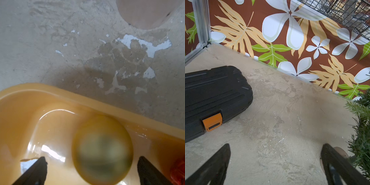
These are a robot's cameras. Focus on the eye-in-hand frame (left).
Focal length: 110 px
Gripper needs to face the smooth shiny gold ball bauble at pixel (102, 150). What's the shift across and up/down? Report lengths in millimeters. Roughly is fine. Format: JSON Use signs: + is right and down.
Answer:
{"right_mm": 8, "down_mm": -12}
